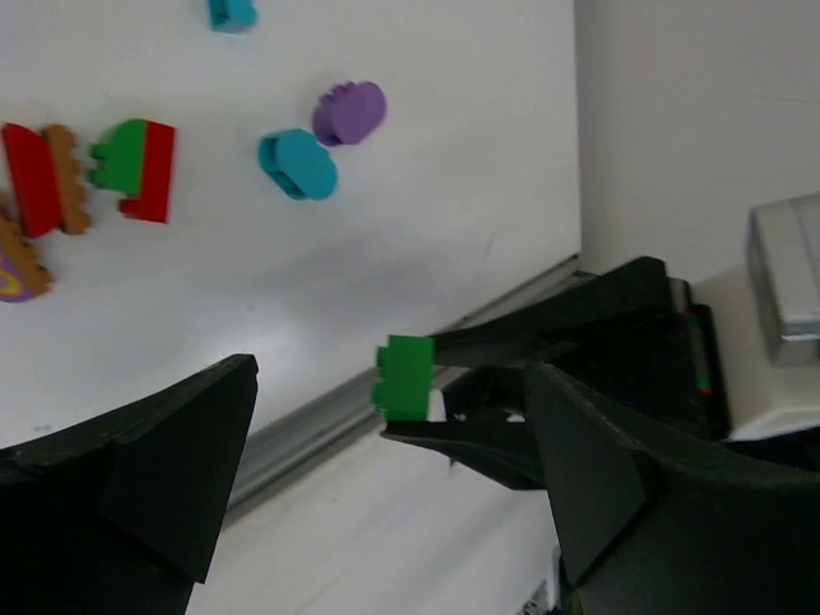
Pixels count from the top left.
1. Tell me how much farther the gripper must advance to line up with the green brick located at (405, 359). Answer in centimeters.
3.8
2. is it lined up with the green brick located at (405, 359) within 4 centimeters or not
Reply YES or NO.
NO
